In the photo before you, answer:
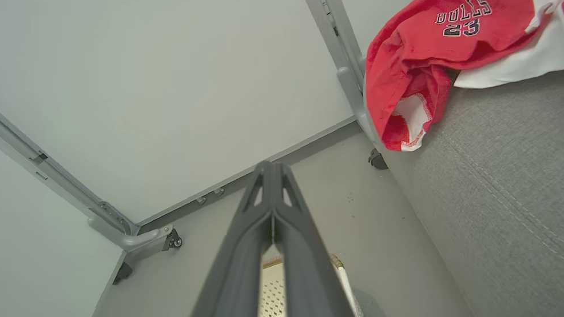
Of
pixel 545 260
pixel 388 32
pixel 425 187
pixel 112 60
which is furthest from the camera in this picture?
pixel 112 60

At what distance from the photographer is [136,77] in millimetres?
770

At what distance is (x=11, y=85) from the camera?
29.28 inches

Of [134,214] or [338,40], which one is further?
[134,214]

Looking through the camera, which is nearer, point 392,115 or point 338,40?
point 392,115

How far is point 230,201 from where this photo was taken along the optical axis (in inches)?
40.46

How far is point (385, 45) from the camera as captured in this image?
1.385ft

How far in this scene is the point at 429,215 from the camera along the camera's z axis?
14.70 inches

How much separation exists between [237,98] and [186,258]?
21.72 inches

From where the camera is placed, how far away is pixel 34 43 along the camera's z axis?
688 mm

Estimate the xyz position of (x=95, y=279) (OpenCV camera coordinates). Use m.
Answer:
(-0.589, 0.385, 0.848)

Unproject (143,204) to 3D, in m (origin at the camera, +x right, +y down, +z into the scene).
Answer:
(-0.528, 0.176, 1.039)

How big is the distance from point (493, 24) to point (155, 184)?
3.285 feet

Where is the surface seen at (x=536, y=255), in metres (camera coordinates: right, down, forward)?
(0.185, 0.071, 0.212)

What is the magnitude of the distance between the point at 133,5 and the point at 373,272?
2.770ft

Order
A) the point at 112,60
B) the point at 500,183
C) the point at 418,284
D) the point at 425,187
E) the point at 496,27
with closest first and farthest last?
the point at 500,183 < the point at 496,27 < the point at 425,187 < the point at 418,284 < the point at 112,60

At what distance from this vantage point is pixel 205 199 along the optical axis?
1.111 metres

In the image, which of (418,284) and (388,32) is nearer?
(388,32)

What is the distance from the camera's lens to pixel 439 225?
343 millimetres

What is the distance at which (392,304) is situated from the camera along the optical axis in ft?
1.734

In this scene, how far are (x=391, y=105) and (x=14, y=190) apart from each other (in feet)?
3.215

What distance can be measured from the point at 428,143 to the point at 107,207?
1.097m

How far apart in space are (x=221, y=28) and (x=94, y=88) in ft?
1.386
